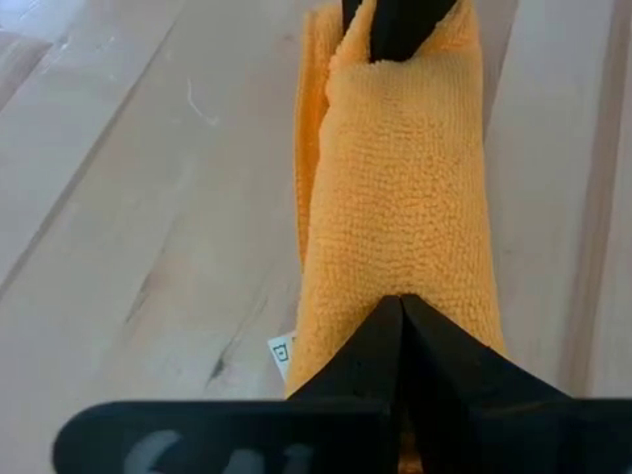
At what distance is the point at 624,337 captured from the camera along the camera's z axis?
0.392 feet

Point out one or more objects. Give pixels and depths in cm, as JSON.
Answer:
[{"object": "towel", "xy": [394, 198], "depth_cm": 11.9}, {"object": "small white tag", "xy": [279, 349], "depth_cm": 13.1}]

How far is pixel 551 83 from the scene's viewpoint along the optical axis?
15.4 cm

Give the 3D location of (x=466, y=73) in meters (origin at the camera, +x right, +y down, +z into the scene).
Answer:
(0.051, -0.055, 0.139)

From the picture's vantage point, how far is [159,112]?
0.16 metres

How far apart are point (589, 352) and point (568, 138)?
0.07 m

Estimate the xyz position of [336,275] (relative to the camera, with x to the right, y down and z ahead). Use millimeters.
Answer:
(6, 10, 113)

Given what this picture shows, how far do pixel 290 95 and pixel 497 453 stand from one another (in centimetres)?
14.2

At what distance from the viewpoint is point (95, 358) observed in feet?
0.44

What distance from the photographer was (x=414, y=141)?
12.6cm

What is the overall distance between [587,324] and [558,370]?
17mm

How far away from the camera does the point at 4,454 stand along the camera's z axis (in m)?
0.13

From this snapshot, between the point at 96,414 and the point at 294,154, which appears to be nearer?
the point at 96,414

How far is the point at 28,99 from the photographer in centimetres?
17.2

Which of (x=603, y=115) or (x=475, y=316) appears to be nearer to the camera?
(x=475, y=316)

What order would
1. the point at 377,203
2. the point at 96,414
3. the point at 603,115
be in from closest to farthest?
the point at 96,414, the point at 377,203, the point at 603,115

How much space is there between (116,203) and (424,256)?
0.11 metres

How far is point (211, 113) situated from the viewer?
0.16 meters
